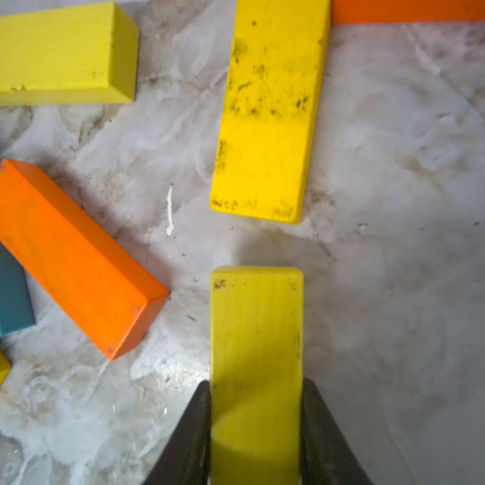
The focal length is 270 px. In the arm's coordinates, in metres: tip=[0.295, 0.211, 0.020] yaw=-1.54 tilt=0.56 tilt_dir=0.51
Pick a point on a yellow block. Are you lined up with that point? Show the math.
Yellow block: pixel (255, 320)
Going straight down, the gripper lands at: (259, 395)
Offset right in the picture: about 0.003 m
Offset up in the picture: about 0.028 m
Picture right, in the arm's axes = (cos(yaw), sin(yaw)) = (cos(-1.54), sin(-1.54)) = (0.031, -1.000)
Picture up, in the arm's axes = (-sin(yaw), cos(yaw)) = (1.000, 0.031)
Move = offset right * picture right + offset up * picture up = 0.003 * (0.031, -1.000) + 0.028 * (1.000, 0.031) = (0.028, -0.002) m
Goal = tip + move = (0.295, 0.211) + (0.028, -0.002) = (0.323, 0.209) m
Length of the move = sqrt(0.028^2 + (-0.002)^2) = 0.028 m
Lined up (within 0.02 m)? 0.028 >= 0.02, so no
